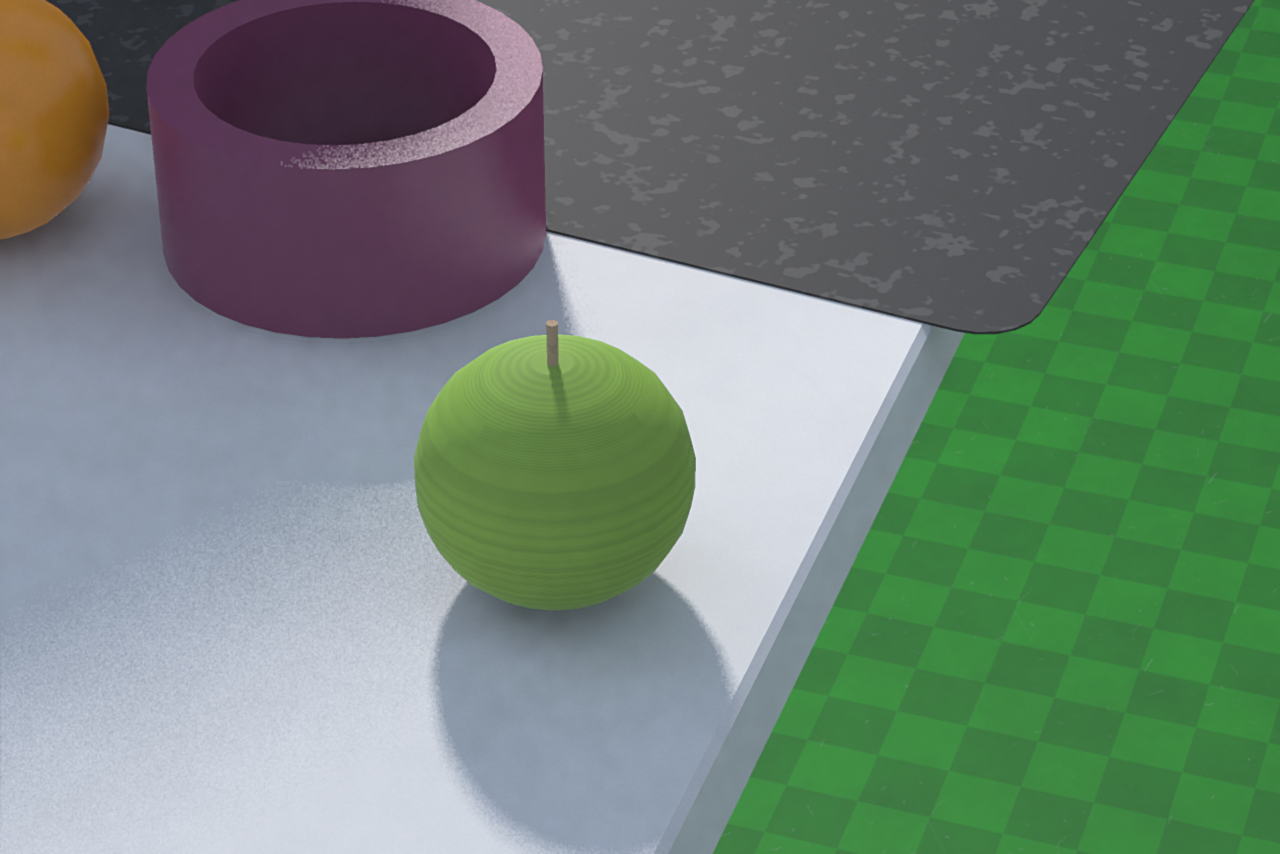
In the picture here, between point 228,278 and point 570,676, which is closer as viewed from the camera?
point 570,676

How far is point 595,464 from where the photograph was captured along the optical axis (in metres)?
0.663

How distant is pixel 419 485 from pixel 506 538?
0.027 meters

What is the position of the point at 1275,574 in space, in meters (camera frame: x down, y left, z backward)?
(0.095, -0.411, -2.061)

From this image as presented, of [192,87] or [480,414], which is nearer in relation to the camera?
[480,414]

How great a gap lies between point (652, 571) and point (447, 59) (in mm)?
198

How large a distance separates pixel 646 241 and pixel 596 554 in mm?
173

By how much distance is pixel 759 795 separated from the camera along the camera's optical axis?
1.884 meters

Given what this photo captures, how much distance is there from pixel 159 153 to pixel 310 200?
50 millimetres

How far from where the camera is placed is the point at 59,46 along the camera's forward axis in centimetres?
80.1

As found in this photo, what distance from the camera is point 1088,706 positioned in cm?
195.1

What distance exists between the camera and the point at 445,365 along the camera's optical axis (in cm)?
77.8

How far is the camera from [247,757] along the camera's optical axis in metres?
0.657

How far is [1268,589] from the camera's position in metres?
2.048

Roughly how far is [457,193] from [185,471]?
9.7cm

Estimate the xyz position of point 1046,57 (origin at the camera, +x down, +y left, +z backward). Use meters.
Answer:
(-0.105, -0.116, -0.908)

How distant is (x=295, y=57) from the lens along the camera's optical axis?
837mm

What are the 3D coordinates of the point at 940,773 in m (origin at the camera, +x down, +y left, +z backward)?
(0.206, -0.179, -1.900)

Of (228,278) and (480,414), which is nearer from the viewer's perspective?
(480,414)

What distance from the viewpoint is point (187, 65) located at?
80.3 centimetres

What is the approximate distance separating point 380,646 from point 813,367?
0.147 metres
